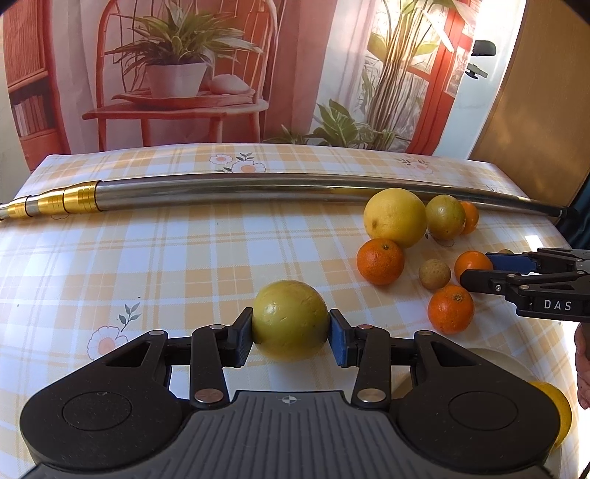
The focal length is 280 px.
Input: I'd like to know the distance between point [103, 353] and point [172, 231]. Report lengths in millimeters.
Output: ~116 millimeters.
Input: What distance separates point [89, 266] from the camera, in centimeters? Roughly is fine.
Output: ~18 centimeters.
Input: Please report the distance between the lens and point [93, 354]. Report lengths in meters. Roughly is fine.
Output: ~0.14 meters.
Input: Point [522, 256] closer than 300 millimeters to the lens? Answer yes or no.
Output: Yes.
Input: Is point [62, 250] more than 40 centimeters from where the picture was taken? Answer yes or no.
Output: No.
